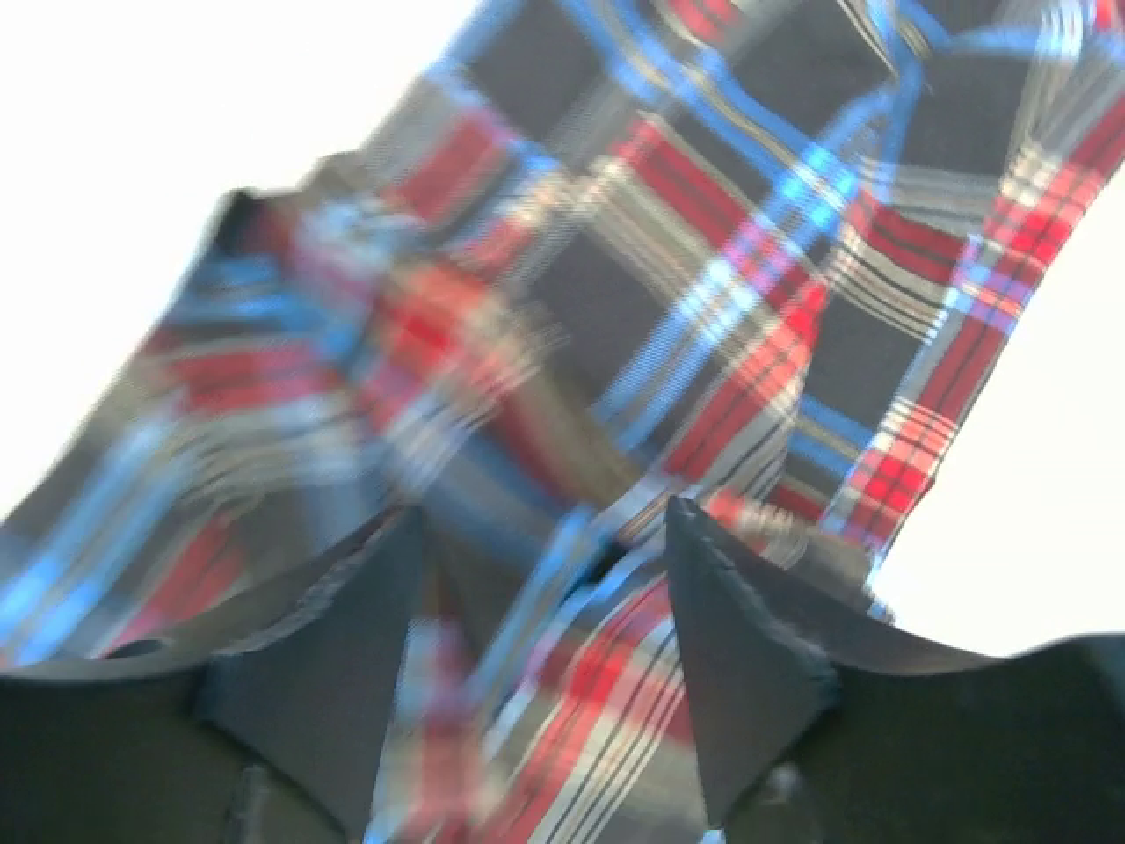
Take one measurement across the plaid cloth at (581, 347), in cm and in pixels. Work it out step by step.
True span ≈ 24.5 cm
Edge pixels: (291, 194), (903, 517)
Span in pixels = √((903 − 291)² + (517 − 194)²) = 692 px
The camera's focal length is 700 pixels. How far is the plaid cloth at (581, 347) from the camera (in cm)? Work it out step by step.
Distance from the camera = focal length × true span / span in pixels = 700 × 24.5 / 692 = 24.8 cm
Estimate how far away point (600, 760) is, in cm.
21.6
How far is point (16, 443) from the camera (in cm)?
21.8
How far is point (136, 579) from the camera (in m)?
0.206
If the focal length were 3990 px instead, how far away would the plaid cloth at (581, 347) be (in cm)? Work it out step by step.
Distance from the camera = focal length × true span / span in pixels = 3990 × 24.5 / 692 = 141.3 cm
